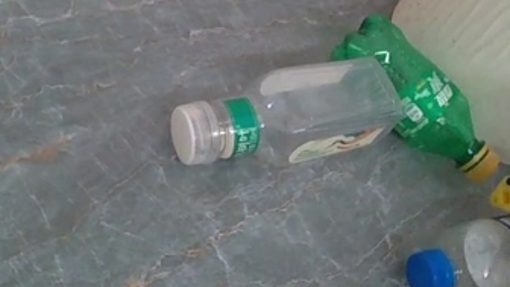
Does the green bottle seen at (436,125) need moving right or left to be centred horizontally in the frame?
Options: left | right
left
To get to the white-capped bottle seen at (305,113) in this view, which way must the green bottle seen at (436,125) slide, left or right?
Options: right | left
left
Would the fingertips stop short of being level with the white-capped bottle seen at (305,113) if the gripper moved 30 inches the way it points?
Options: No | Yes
No
